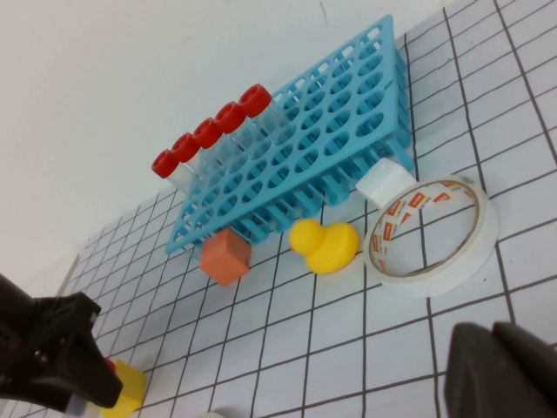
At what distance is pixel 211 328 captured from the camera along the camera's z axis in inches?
17.29

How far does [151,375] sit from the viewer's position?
456mm

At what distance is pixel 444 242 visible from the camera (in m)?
0.330

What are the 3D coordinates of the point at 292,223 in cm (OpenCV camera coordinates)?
(1.8, 0.6, 44.9)

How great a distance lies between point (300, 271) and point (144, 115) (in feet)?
1.231

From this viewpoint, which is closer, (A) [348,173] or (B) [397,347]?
(B) [397,347]

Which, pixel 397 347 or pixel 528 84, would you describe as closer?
pixel 397 347

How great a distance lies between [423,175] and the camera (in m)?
0.384

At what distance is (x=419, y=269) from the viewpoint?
329mm

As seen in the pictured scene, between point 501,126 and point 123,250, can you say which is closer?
point 501,126

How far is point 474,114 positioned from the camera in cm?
38.9

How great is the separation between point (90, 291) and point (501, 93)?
525mm

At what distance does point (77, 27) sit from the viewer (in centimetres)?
61.1

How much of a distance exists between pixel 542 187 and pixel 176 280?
0.351m

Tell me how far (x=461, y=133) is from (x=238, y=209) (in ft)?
0.613

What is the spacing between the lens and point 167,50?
61.4cm

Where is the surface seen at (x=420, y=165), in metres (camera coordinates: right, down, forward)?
(0.111, -0.037, 0.393)

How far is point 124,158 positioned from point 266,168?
13.60 inches

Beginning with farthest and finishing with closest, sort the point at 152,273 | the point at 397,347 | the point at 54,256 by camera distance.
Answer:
the point at 54,256 > the point at 152,273 > the point at 397,347

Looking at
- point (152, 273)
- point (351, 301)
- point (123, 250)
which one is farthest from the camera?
point (123, 250)

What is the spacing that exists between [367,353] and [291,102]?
0.276 meters

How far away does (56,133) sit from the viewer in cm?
72.6

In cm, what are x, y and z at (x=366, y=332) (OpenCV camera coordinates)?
(5.9, 7.2, 32.7)
